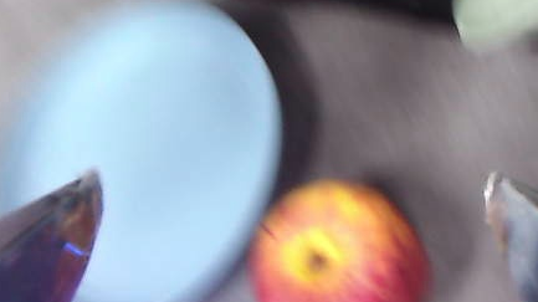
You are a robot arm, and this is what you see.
end effector centering move for the apple at (341, 267): 0.017 metres right / 0.078 metres down
the blue plate at (158, 100) horizontal side vs hand: Left
the apple at (341, 267) forward separation from fingertips along the approach axis: 0.065 metres
